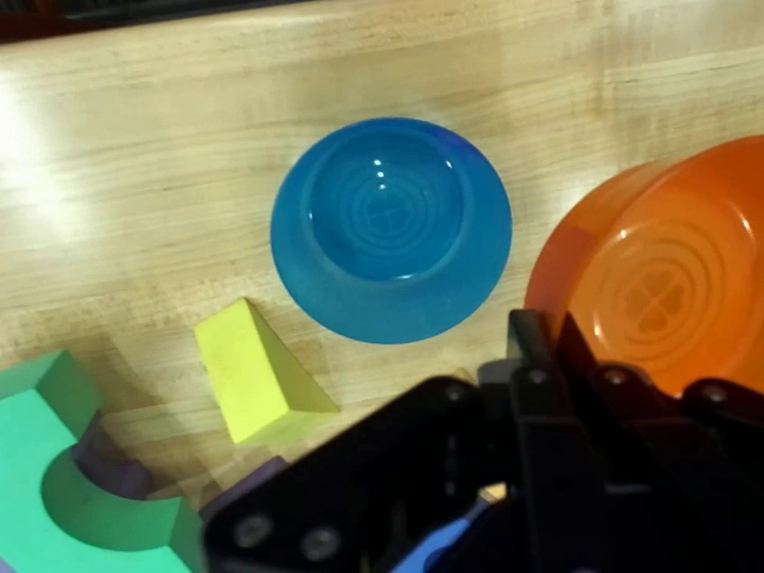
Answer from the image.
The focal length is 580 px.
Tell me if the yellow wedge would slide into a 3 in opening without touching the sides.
yes
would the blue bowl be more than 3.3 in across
yes
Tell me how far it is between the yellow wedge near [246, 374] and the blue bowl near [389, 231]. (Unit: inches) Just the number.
4.5
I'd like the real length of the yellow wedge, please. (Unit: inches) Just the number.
3.7
